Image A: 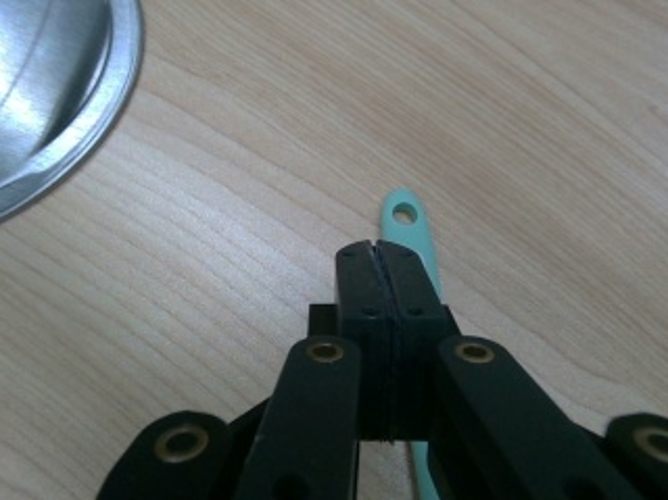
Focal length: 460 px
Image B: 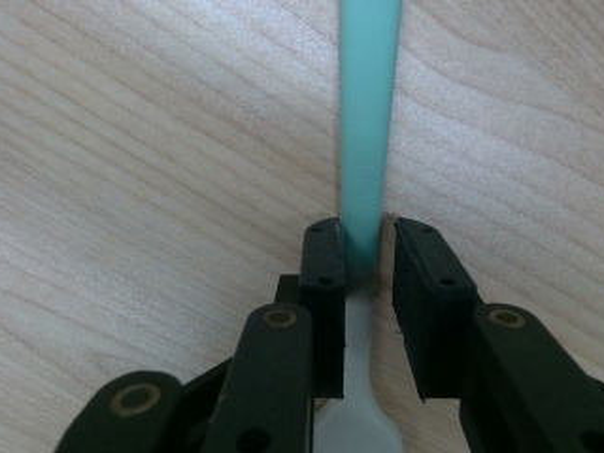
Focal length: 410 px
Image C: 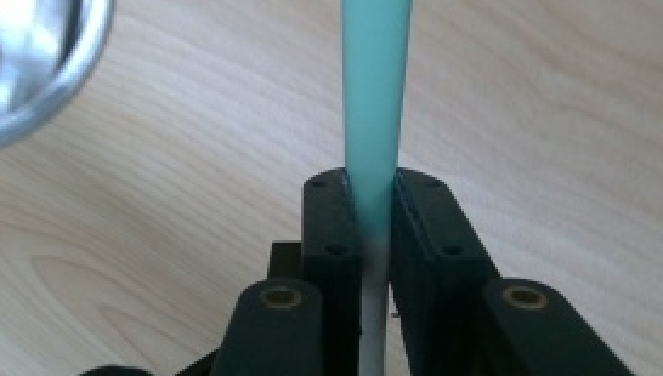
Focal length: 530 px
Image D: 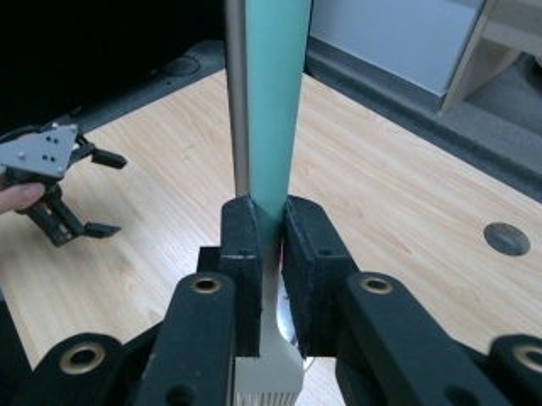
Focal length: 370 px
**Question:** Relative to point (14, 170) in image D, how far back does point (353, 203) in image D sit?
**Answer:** approx. 18.3 centimeters

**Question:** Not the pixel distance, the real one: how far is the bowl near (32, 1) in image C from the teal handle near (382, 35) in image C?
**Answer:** approx. 23.5 centimeters

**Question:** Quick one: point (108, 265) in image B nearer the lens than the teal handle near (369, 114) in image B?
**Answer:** no

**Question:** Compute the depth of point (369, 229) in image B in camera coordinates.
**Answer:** approx. 9.0 centimeters

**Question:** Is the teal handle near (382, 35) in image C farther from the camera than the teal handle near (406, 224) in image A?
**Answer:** no

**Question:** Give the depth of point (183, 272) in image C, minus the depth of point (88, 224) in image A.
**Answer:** 9.1 centimeters

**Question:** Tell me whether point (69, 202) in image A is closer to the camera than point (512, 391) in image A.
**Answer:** no

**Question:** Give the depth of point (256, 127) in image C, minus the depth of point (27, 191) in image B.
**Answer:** 12.0 centimeters

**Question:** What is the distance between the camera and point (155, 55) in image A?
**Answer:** approx. 15.7 centimeters

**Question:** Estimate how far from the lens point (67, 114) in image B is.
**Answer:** approx. 10.8 centimeters

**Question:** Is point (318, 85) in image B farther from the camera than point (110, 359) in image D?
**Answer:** yes

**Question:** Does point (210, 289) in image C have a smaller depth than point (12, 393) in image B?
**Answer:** no

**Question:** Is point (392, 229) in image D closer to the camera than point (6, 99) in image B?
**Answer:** no

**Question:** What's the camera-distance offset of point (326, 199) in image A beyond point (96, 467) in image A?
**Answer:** approx. 2.8 centimeters

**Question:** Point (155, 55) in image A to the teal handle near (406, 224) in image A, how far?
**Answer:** approx. 10.5 centimeters

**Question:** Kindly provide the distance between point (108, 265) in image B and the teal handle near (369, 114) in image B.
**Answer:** approx. 8.1 centimeters

